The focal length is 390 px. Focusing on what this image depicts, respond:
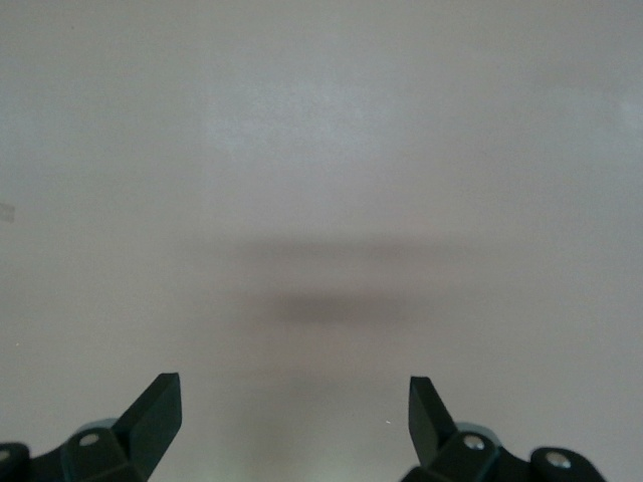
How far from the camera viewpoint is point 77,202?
1.731ft

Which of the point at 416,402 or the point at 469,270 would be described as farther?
the point at 469,270

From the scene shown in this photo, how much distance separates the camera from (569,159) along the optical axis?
1.706 ft

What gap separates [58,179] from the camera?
1.712 ft

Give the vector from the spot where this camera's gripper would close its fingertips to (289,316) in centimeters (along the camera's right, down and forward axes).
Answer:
(-3.8, 4.7, 39.5)

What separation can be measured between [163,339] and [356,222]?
12.91 inches

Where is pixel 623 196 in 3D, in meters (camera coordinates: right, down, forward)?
(0.412, -0.064, 0.530)

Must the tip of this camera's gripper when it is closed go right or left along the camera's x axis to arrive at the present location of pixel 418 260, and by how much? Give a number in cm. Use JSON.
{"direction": "right", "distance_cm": 14.3}

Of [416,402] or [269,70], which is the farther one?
[269,70]

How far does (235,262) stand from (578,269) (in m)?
0.485

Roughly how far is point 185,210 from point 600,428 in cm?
70.2

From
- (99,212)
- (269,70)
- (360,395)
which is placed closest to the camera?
(269,70)

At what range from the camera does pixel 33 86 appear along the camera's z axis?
0.500 metres

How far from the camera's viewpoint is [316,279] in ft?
1.801

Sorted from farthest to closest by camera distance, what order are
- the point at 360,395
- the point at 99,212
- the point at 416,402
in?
1. the point at 360,395
2. the point at 99,212
3. the point at 416,402

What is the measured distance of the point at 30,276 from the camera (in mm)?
547

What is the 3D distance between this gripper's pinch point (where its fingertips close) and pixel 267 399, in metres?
0.461

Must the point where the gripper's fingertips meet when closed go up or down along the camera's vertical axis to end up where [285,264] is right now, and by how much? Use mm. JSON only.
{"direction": "up", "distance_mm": 29}

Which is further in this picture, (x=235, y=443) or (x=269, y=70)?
(x=235, y=443)

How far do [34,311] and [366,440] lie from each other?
527 mm

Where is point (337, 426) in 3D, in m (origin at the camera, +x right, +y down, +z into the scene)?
(0.020, 0.282, 0.593)

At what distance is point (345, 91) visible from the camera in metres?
0.502

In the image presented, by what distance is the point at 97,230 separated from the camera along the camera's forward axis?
53.5cm

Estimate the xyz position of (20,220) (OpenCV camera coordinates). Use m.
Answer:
(-0.420, -0.031, 0.532)

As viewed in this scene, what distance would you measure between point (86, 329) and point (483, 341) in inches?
22.85

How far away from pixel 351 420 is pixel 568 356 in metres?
0.338

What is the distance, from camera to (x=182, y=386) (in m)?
0.579
